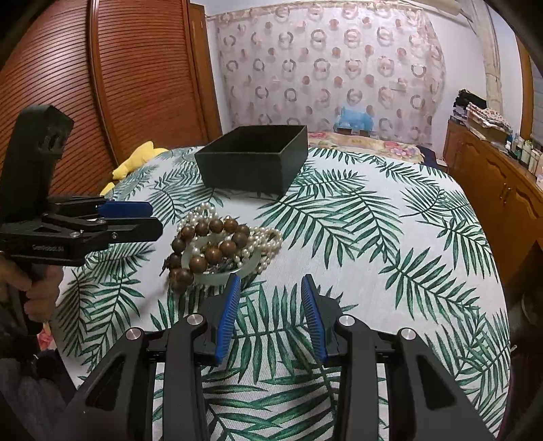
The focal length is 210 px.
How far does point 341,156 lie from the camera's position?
0.331 m

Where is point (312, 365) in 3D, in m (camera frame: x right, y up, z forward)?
(0.027, -0.088, 0.113)

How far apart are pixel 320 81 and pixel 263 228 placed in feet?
6.708

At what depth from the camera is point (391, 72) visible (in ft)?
4.130

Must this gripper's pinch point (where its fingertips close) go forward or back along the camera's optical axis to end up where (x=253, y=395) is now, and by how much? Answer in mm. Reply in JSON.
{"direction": "back", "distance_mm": 28}

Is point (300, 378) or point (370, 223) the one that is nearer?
point (300, 378)

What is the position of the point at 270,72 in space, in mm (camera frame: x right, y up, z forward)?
(1, 1584, 1685)

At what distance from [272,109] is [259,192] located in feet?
6.832

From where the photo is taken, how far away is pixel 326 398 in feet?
0.307

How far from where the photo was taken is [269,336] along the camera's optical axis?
0.133 m

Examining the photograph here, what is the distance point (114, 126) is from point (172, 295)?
1024 mm

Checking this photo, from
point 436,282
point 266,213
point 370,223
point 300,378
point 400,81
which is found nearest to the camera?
point 300,378

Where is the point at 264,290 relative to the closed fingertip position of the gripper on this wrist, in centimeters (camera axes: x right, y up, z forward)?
(-0.5, -1.3, 3.3)

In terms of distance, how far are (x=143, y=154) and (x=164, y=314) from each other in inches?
28.92

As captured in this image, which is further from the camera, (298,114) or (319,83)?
(298,114)

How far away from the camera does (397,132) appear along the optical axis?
1585 mm

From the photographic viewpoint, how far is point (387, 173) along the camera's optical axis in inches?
10.96

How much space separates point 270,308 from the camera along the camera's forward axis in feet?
0.492

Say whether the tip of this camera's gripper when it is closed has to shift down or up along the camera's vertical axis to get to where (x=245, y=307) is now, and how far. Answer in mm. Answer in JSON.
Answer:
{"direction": "down", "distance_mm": 24}

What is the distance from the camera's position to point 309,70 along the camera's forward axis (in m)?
1.560

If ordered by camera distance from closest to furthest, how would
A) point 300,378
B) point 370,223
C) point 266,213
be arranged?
point 300,378 < point 370,223 < point 266,213

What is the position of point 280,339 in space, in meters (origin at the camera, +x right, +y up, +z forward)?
(0.007, -0.076, 0.131)

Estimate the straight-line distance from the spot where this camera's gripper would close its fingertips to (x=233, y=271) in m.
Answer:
0.036

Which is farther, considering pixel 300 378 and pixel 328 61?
pixel 328 61

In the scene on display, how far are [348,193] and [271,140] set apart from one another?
6.64 inches

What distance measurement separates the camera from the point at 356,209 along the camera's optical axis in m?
0.222

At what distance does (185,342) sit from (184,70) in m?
1.507
